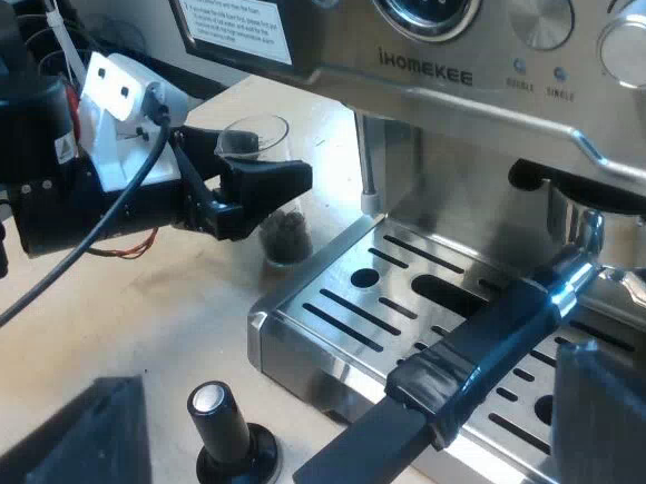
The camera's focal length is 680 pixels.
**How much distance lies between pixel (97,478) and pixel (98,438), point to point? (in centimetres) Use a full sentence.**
The vector from pixel (97,478) to pixel (98,438) has a length of 0.5 cm.

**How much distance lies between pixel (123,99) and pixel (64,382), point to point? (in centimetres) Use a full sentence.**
The vector from pixel (123,99) to pixel (64,382) has a length of 21.6 cm.

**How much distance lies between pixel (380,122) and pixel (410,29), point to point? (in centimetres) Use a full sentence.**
The vector from pixel (380,122) to pixel (410,29) has a length of 20.2 cm.

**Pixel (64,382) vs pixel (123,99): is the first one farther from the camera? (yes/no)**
Yes

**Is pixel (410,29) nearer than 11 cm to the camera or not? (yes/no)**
No

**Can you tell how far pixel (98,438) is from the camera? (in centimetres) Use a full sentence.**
Pixel (98,438) appears at a camera distance of 9.0 cm.

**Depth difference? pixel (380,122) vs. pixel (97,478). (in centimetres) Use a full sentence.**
Along the optical axis, pixel (380,122) is offset behind pixel (97,478) by 33.3 cm.

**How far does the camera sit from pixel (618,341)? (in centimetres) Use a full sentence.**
The range from the camera to pixel (618,341) is 37.0 cm.

